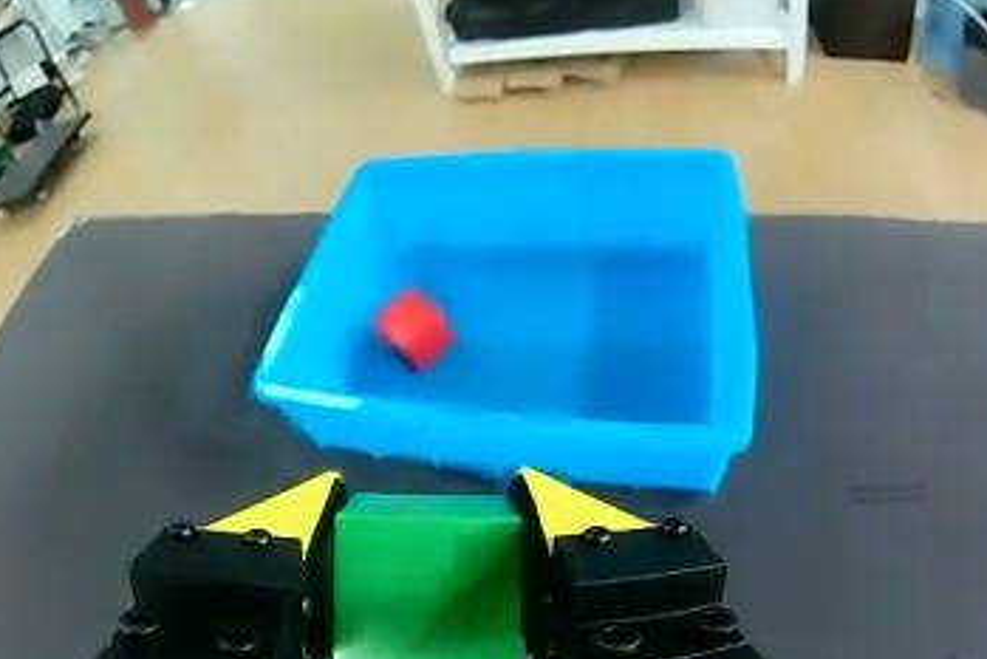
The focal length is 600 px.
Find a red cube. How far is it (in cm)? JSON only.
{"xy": [408, 332], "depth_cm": 32.5}
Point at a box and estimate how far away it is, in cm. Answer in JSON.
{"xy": [691, 349], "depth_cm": 30.2}
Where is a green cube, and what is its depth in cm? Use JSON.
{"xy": [425, 592], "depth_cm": 8.7}
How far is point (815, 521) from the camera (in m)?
0.223
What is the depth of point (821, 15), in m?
1.486
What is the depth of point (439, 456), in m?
0.286
